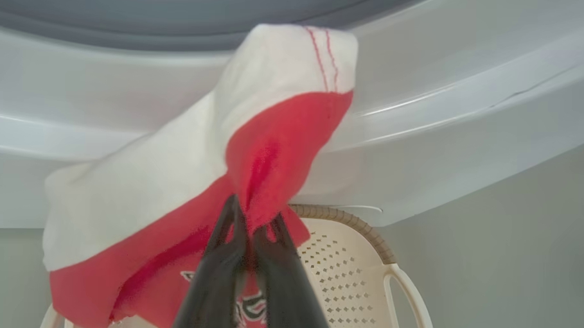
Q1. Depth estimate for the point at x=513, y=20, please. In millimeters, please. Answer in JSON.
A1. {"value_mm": 150}

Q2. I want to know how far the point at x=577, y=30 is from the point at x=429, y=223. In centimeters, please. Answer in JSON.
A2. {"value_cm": 44.2}

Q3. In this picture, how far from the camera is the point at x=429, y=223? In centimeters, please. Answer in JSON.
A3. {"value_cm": 55.2}

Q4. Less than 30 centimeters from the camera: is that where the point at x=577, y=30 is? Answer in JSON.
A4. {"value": true}

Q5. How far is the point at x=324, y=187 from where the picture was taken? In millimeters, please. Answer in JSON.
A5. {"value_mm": 267}

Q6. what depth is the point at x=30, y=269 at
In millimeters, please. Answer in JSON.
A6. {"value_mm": 326}

